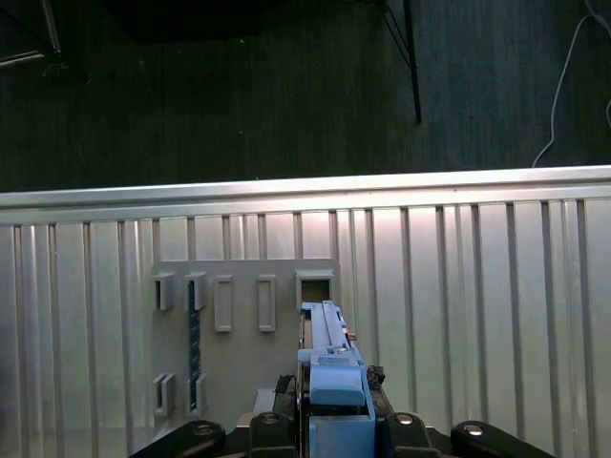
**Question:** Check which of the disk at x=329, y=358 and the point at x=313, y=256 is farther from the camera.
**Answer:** For the disk at x=329, y=358 versus the point at x=313, y=256, the deeper object is the point at x=313, y=256.

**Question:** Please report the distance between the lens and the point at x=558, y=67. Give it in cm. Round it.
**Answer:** Measured from the camera, the point at x=558, y=67 is 125 cm away.

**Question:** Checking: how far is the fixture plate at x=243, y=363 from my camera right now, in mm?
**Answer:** Looking through the camera, the fixture plate at x=243, y=363 is about 410 mm away.

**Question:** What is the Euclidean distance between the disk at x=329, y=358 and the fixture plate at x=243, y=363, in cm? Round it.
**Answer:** The actual distance between the disk at x=329, y=358 and the fixture plate at x=243, y=363 is close to 29 cm.

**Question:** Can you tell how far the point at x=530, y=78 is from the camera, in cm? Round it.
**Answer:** The camera is separated from the point at x=530, y=78 by 125 cm.

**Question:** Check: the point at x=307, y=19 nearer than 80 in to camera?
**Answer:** Yes

